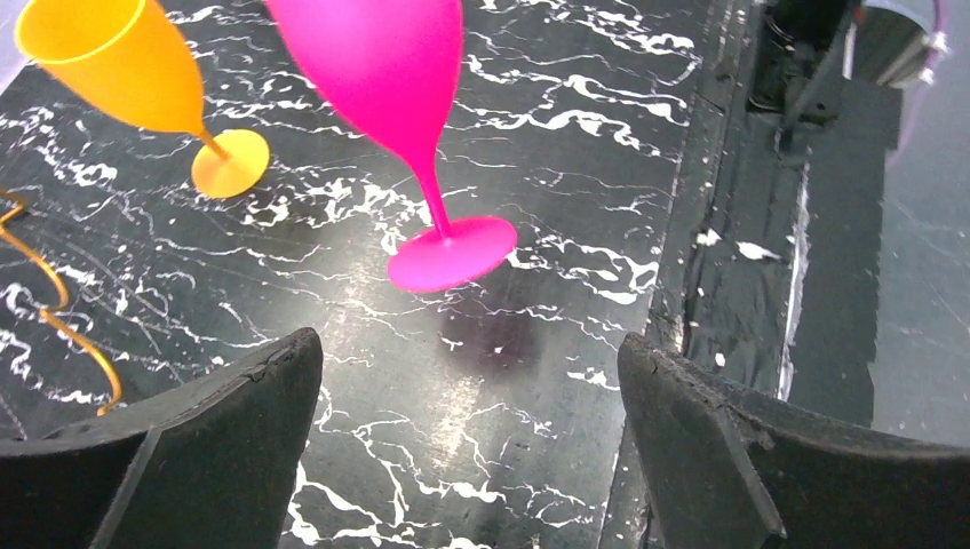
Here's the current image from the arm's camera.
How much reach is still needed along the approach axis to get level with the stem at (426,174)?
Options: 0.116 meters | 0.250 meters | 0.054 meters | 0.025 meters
0.116 meters
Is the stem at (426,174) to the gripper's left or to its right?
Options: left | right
left
